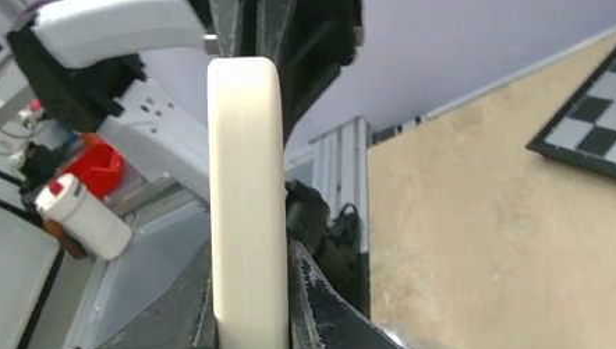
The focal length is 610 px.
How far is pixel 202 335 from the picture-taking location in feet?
0.283

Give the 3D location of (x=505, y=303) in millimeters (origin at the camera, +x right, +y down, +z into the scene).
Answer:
(187, 123, 592)

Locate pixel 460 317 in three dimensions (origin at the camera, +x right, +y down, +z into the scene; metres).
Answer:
(0.150, 0.142, 0.612)

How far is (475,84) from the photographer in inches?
34.61

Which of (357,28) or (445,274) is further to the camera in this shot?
(445,274)

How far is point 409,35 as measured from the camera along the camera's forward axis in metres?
0.838

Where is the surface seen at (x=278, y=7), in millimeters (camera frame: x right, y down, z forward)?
(-12, -66, 238)

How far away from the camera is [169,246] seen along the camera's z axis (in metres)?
1.022

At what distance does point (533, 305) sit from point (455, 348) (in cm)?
8.3

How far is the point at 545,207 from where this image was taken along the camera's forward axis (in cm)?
63.8

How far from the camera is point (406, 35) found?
33.02 inches

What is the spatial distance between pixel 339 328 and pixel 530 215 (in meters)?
0.598

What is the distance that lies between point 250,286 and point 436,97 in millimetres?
838

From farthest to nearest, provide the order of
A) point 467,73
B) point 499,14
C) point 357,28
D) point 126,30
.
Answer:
1. point 467,73
2. point 499,14
3. point 126,30
4. point 357,28

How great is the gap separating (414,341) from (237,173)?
0.563 m

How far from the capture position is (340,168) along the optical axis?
886 millimetres

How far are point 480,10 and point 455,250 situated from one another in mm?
331

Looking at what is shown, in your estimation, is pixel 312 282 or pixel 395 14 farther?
pixel 395 14

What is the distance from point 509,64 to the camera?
854mm

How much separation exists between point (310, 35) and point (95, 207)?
0.879 m

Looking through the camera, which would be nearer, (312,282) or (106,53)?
(312,282)

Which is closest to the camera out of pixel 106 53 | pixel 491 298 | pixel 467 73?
pixel 106 53

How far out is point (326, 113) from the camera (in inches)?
37.38
